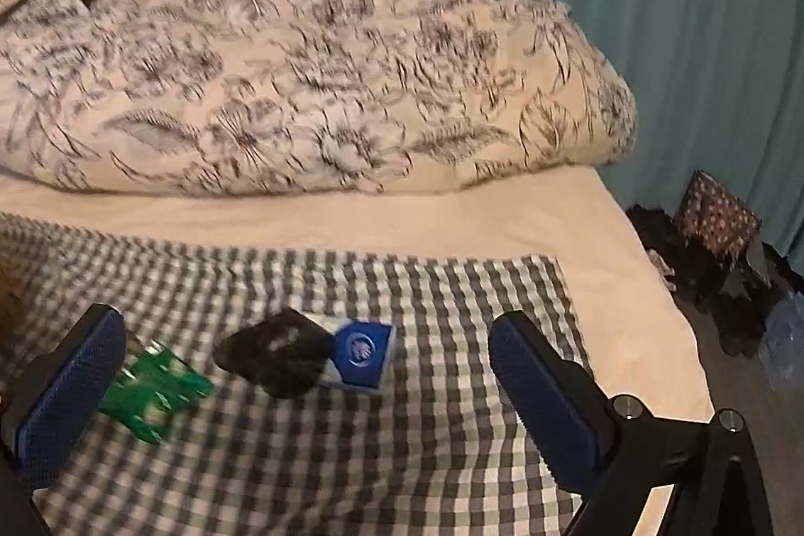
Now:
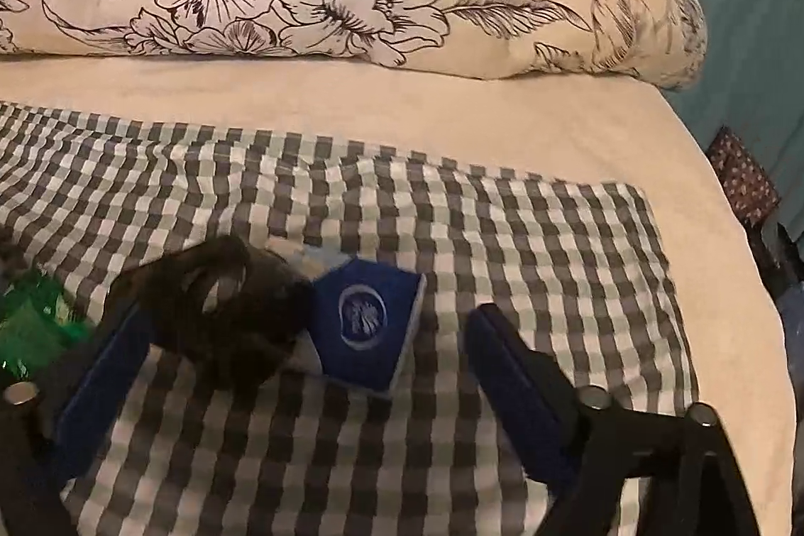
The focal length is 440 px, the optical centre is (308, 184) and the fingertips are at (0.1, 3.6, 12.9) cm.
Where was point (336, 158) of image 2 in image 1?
[339, 264]
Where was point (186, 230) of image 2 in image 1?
[250, 314]
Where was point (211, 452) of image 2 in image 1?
[280, 435]
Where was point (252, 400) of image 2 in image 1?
[302, 404]
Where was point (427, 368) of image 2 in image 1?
[402, 377]
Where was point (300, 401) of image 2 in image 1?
[330, 402]
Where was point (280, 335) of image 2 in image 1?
[314, 364]
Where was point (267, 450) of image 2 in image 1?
[314, 430]
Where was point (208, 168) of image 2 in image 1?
[259, 276]
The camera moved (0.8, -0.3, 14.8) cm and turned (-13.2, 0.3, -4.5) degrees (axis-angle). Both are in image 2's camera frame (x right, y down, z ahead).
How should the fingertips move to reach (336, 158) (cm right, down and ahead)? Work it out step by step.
Same point in image 1: (339, 264)
Lens distortion: small
With the camera's turn undone = (339, 264) rotated by (13.2, -0.3, 4.5) degrees = (334, 164)
Shift in y = 164 - 158 = 6 px, too small to triangulate
Estimated depth ~ 25.2 cm
Right of the camera = (x - centre x) * depth / focal length = (336 - 308) * 25.2 / 440 = 1.6 cm
Down from the camera = (y - centre y) * depth / focal length = (158 - 184) * 25.2 / 440 = -1.5 cm
From the fingertips = (right, down, depth) - fingertips = (1.6, -1.5, 25.2) - (0.1, 3.6, 12.9) = (1.5, -5.1, 12.3) cm
Between the fingers? no
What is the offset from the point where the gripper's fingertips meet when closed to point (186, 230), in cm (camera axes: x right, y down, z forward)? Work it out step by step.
Same point in image 1: (250, 314)
Lens distortion: small
With the camera's turn undone = (250, 314) rotated by (13.2, -0.3, 4.5) degrees = (244, 204)
Shift in x = 244 - 186 = 58 px
Pixels from centre = 244 - 308 = -64 px
Depth = (focal length * move right - pixels from centre * move ahead) / shift = (440 * 0.8 - (-64) * 14.8) / 58 = (352 - (-947.2)) / 58 = 1299.2 / 58 = 22.4 cm
Right of the camera ~ -6.4 cm
Down from the camera ~ 2.4 cm
From the fingertips = (right, down, depth) - fingertips = (-6.4, 2.4, 22.4) - (0.1, 3.6, 12.9) = (-6.5, -1.2, 9.5) cm
Between the fingers? no
